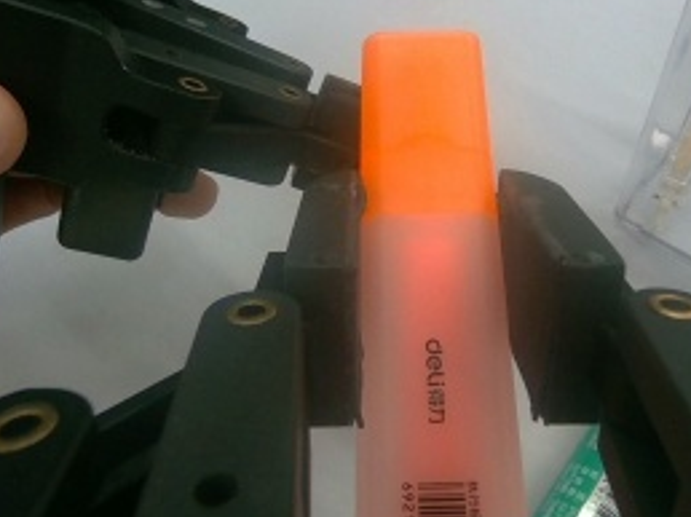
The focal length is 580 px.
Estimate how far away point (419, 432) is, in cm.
8.6
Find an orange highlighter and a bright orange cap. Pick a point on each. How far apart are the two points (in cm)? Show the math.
Orange highlighter: pixel (440, 496), depth ≈ 8.2 cm
Bright orange cap: pixel (424, 135), depth ≈ 10.2 cm
Offset across the image ≈ 5.4 cm
Depth offset = 10.2 - 8.2 = 2.0 cm
Straight-line distance = √(offset across the image² + depth offset²) = √(5.4² + 2.0²) = 5.8 cm
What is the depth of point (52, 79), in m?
0.105
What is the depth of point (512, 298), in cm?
9.1
